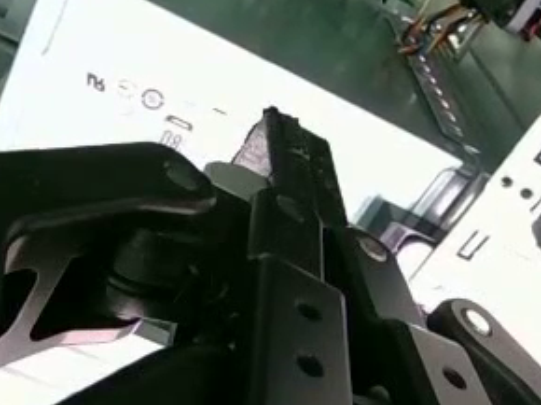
In camera coordinates, the spot at pixel 360,310 has a depth of 0.109 meters.
The spot at pixel 30,178 and the spot at pixel 161,224 sit about 0.020 meters from each other.
Between the spot at pixel 433,86 and the spot at pixel 213,357, the one more in the foreground is the spot at pixel 213,357.
From where the picture was taken, the spot at pixel 342,264 is about 0.120 meters away.
From where the picture was taken, the spot at pixel 252,355 is about 0.083 meters away.
